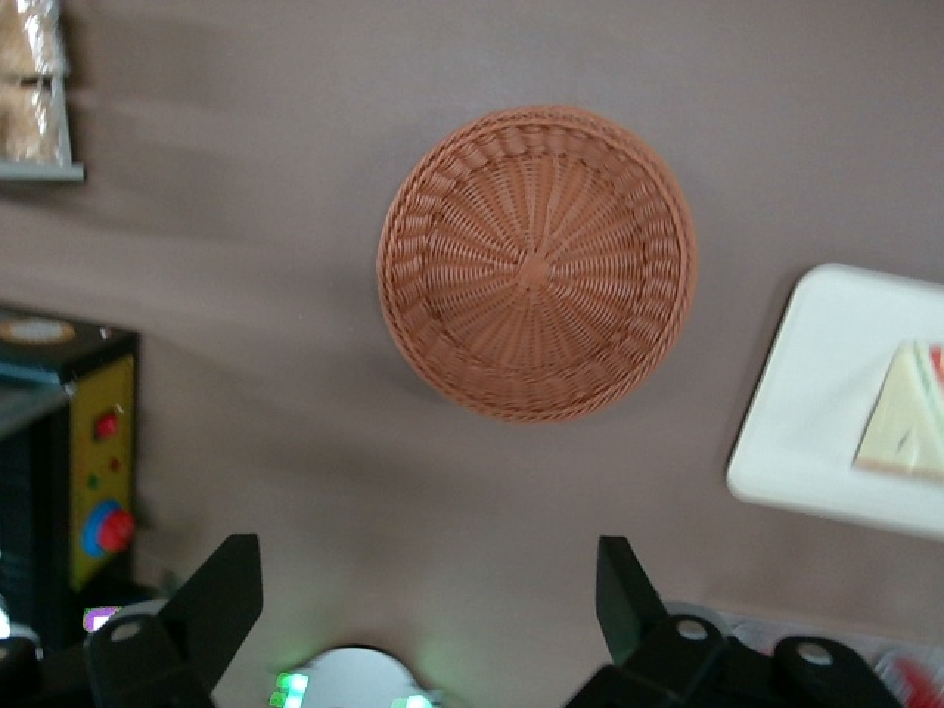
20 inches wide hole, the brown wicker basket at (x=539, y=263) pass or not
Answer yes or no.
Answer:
yes
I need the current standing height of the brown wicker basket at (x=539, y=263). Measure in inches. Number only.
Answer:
2.2
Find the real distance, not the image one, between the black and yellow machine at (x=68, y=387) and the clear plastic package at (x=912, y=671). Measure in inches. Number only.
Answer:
39.2
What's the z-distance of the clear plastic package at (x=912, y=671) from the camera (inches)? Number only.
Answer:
28.0
